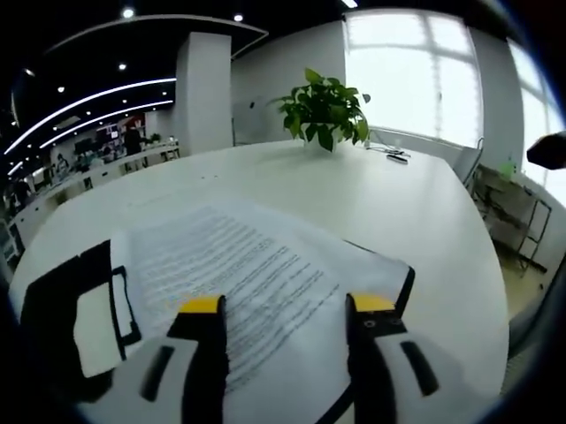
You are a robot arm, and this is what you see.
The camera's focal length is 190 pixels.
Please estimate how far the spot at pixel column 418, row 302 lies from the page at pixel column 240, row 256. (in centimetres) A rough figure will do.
about 16 centimetres
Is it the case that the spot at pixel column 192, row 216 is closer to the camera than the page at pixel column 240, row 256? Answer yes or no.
no
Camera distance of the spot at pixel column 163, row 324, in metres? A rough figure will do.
about 0.09 metres
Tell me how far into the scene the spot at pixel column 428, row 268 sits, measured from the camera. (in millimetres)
about 143 millimetres
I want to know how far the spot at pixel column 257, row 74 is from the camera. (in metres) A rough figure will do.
about 2.74 metres
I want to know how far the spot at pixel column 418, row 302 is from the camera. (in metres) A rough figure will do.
about 0.11 metres
